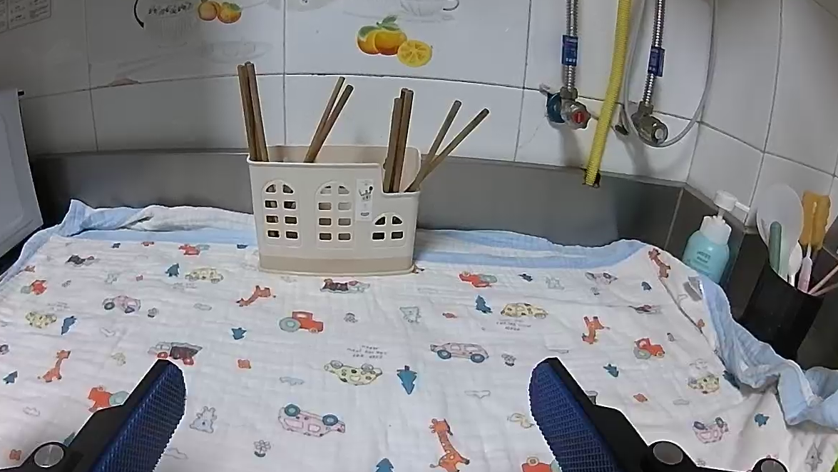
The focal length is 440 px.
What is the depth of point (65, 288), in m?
0.48
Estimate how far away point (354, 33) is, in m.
0.54
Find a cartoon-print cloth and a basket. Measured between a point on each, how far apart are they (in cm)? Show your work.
Cartoon-print cloth: at (356, 469), depth ≈ 29.4 cm
Basket: at (325, 218), depth ≈ 50.0 cm
Offset across the image ≈ 19.8 cm
Depth offset = 50.0 - 29.4 = 20.6 cm
Straight-line distance = sqrt(offset across the image^2 + depth offset^2) = sqrt(19.8^2 + 20.6^2) = 28.6 cm
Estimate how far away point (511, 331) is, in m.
0.44
